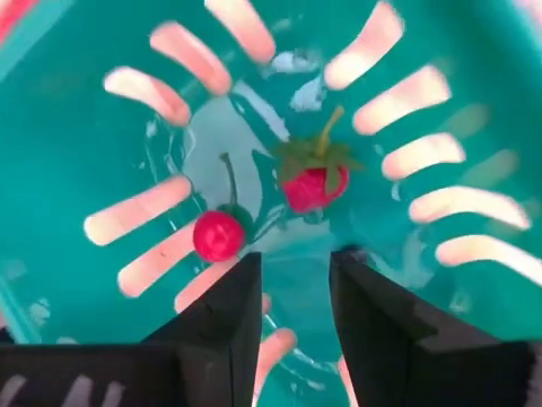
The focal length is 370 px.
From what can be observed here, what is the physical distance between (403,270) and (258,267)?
12.5cm

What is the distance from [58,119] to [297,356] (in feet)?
0.553

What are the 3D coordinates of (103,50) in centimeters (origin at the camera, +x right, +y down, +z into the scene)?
(-5.9, -5.4, 12.8)

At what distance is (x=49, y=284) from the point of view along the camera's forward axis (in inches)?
4.96

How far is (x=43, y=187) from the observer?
138mm

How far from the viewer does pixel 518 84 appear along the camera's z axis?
4.29 inches

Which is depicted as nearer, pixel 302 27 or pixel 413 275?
pixel 302 27

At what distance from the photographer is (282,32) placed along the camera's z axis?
0.166 metres

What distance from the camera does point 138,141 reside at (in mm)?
183

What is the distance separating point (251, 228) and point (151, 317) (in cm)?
6.8

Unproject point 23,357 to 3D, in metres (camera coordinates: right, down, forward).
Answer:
(-0.024, 0.015, 0.035)

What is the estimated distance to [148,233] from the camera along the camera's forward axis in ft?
0.600

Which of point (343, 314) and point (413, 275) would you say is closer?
point (343, 314)

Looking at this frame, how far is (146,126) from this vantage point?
0.603 ft

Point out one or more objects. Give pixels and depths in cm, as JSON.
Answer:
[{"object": "cherry", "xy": [219, 233], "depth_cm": 18.4}, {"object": "strawberry", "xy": [314, 180], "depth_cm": 16.1}]

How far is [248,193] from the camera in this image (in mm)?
196

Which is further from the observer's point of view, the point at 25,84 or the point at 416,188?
the point at 416,188

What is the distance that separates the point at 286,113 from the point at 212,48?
0.152 feet
